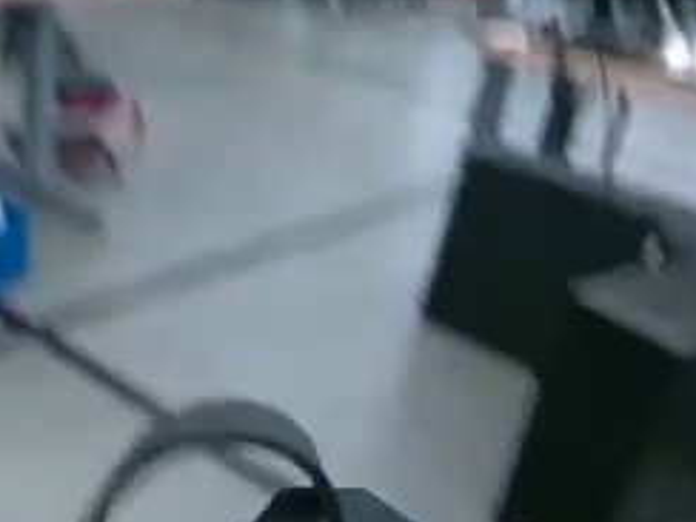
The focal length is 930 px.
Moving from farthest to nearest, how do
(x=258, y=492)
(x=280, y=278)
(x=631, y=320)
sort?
(x=280, y=278) → (x=258, y=492) → (x=631, y=320)

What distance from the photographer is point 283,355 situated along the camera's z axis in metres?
2.46

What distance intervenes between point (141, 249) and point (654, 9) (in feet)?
5.25

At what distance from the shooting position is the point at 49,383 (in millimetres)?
2126

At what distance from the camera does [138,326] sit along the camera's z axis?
244.9 centimetres

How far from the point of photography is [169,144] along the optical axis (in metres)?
3.88

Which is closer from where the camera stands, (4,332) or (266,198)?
(4,332)

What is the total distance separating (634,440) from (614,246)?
81.6cm

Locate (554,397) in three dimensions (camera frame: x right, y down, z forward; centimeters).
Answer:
(38.7, 26.4, 179.5)

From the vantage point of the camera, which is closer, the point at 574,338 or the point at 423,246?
the point at 574,338

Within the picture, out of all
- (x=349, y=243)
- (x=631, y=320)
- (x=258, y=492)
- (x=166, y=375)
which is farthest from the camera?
(x=349, y=243)

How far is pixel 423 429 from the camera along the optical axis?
2.26 metres

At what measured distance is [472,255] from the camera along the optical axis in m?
2.69

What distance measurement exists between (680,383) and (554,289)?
3.023 ft

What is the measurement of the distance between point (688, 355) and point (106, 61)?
154.39 inches

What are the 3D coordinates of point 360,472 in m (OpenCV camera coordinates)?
(0.026, 0.475, 2.052)

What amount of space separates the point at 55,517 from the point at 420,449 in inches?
34.62

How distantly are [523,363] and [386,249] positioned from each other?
782 millimetres

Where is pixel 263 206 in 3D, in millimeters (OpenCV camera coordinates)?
(-319, -194, 3429)

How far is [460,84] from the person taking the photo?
17.995ft

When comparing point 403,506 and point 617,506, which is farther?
point 403,506

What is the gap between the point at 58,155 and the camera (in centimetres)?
329.3

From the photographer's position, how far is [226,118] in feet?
14.17
